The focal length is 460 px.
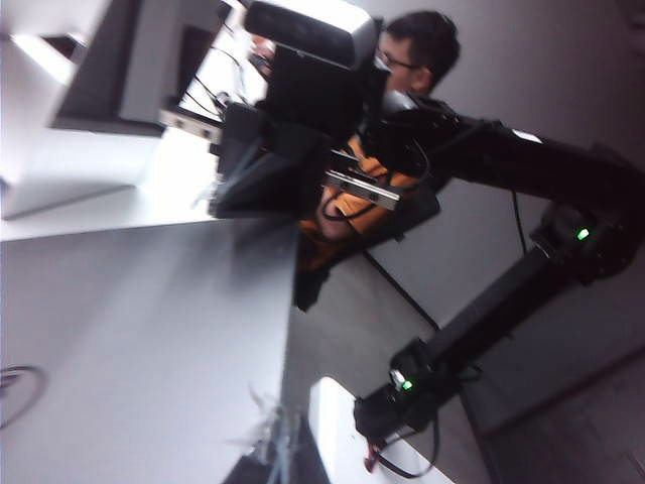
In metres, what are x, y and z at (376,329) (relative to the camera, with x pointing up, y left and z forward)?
(-0.440, -0.232, 2.336)

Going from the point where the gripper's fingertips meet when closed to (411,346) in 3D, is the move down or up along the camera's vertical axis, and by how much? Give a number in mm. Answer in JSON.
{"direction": "down", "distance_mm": 94}

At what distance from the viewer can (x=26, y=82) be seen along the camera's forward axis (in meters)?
0.476

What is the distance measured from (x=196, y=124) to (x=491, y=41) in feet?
7.624

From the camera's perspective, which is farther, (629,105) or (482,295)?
(629,105)

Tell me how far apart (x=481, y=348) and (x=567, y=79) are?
7.327 ft

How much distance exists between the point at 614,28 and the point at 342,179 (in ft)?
8.297

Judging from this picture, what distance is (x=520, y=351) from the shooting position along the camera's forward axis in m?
2.859

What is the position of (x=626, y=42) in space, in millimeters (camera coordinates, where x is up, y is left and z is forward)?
(970, -1429, 2213)

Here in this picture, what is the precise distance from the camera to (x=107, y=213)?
0.467 meters

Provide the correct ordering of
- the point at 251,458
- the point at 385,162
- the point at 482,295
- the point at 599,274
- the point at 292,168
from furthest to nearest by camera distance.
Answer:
the point at 482,295 → the point at 599,274 → the point at 385,162 → the point at 292,168 → the point at 251,458

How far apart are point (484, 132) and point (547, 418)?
8.733 ft

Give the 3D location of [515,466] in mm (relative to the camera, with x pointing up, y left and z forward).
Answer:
(-1228, -1015, 2531)

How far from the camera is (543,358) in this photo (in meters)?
2.753

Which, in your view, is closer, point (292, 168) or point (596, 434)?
point (292, 168)

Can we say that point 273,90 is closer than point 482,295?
Yes

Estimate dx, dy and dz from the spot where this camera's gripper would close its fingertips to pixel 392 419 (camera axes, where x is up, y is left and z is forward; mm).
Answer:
(-180, -85, 470)

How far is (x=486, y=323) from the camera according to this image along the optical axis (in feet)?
1.725

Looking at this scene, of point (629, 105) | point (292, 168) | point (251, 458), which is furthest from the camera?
point (629, 105)

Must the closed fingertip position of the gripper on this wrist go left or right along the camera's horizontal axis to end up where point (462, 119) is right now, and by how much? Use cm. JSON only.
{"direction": "right", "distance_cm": 11.7}

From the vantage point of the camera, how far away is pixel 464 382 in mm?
559

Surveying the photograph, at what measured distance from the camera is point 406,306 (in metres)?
2.992

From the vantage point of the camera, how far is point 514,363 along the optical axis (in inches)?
112.03

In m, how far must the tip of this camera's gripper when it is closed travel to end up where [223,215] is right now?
0.163

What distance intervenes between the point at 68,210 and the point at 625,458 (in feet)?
8.783

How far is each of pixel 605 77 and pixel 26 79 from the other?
2.550 metres

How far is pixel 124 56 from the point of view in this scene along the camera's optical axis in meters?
0.347
